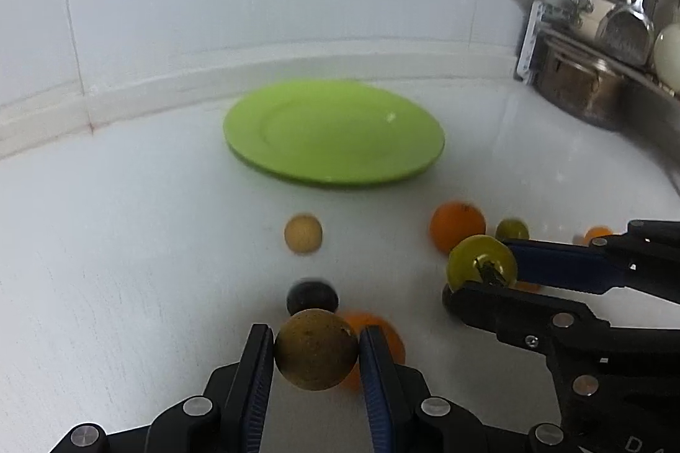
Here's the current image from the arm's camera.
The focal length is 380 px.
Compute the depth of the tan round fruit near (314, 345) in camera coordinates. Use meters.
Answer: 0.110m
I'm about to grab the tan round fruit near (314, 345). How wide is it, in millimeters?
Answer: 26mm
